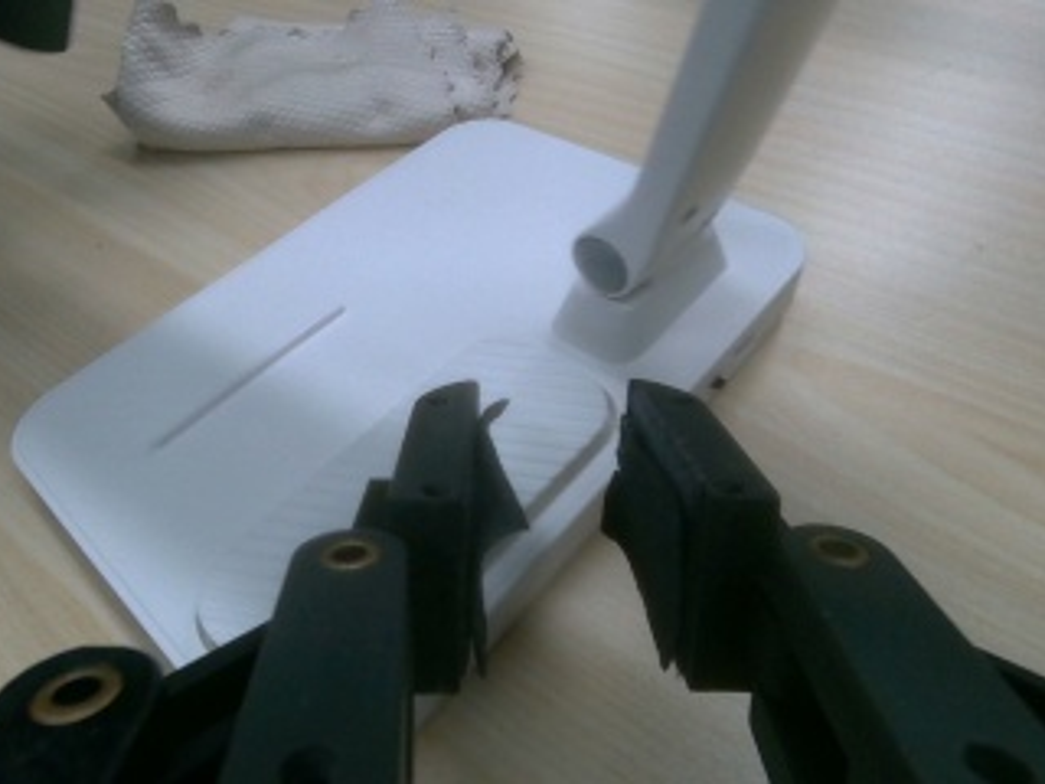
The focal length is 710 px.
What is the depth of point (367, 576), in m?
0.066
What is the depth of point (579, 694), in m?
0.133
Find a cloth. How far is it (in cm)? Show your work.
Location: (262, 86)
Edge pixels: (122, 75), (517, 75)
Size in the image = 517 - 122 = 395 px
Actual size ≈ 14.2 cm
Depth = focal length * actual size / size in the image = 710 * 14.2 / 395 = 25.5 cm
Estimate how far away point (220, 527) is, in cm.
14.4
